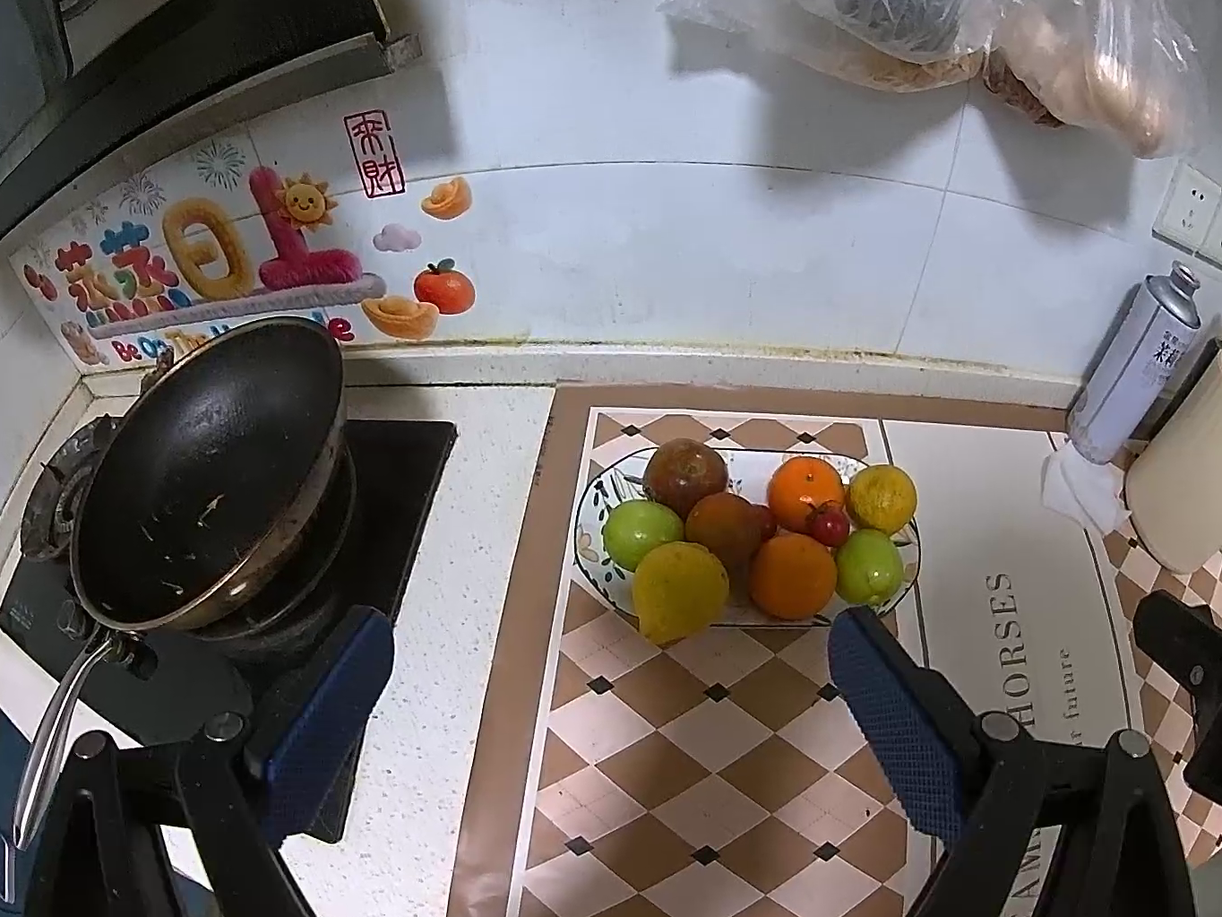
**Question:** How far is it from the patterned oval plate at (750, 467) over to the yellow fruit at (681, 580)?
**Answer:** approximately 15.9 centimeters

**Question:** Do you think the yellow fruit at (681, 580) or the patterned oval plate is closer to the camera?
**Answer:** the yellow fruit

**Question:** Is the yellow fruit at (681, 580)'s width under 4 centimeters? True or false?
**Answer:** false

